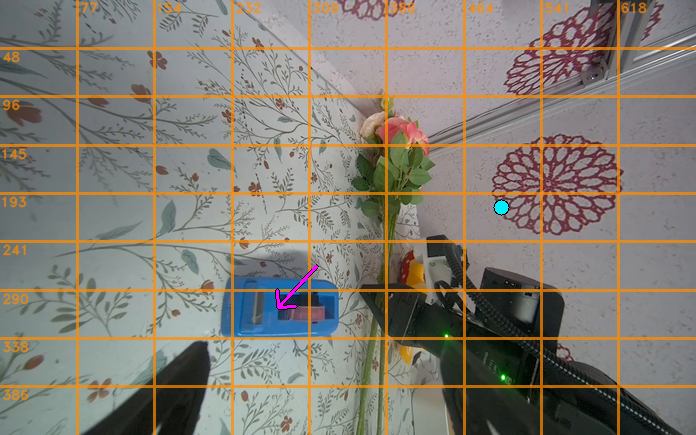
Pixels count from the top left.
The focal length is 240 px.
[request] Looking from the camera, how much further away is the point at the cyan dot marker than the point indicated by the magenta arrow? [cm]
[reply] 34.6 centimeters.
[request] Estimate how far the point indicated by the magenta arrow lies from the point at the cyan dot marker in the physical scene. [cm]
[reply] 59.0 centimeters.
